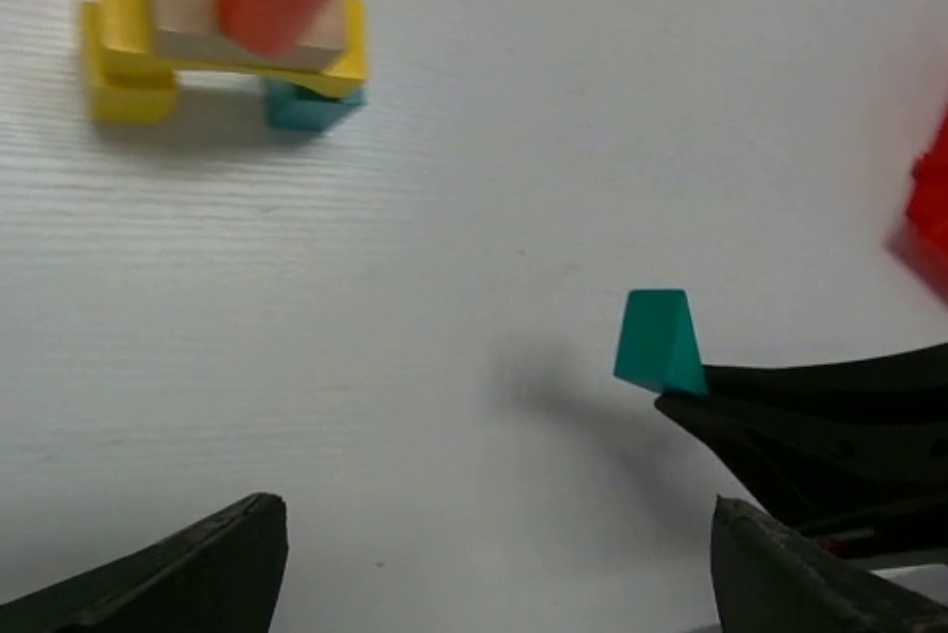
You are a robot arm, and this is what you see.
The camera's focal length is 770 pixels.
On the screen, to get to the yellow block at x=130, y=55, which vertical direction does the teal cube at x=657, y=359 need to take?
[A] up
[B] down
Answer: [A] up
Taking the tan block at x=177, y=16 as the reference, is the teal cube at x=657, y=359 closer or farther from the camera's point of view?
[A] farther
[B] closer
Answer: [A] farther
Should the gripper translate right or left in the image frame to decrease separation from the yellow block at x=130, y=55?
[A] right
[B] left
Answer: [B] left
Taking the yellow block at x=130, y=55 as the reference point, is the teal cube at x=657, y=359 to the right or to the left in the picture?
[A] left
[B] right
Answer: [B] right
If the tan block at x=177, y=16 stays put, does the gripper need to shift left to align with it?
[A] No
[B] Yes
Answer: [B] Yes
